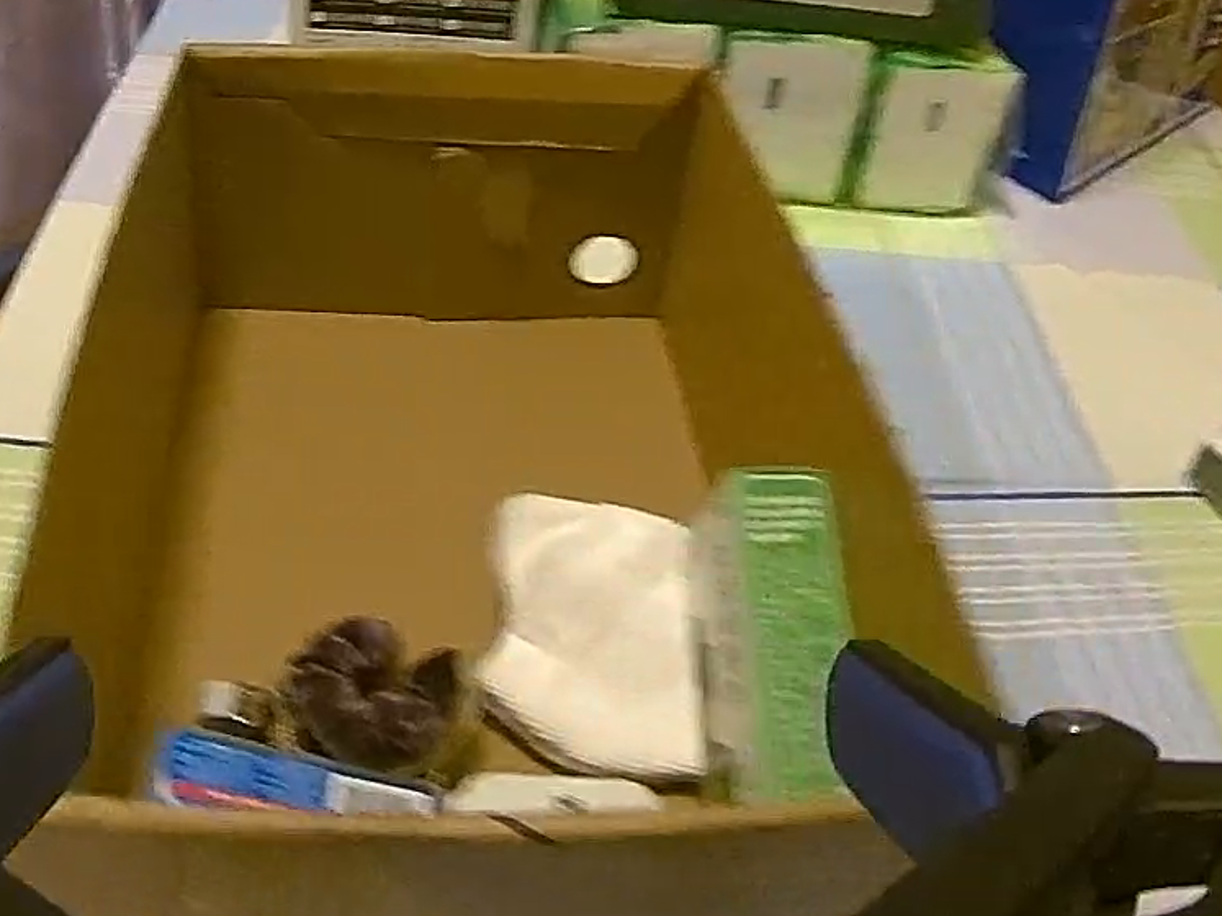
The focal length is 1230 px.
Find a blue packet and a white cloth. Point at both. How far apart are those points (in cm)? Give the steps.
Blue packet: pixel (259, 776), depth ≈ 31.3 cm
White cloth: pixel (602, 628), depth ≈ 36.7 cm
Offset in the image plane ≈ 10.2 cm
Depth offset = 36.7 - 31.3 = 5.4 cm
Straight-line distance = √(offset in the image plane² + depth offset²) = √(10.2² + 5.4²) = 11.5 cm
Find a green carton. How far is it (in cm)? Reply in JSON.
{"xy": [774, 612], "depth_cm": 31.9}
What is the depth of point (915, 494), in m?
0.289
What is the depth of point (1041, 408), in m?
0.530
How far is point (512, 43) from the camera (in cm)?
63.1
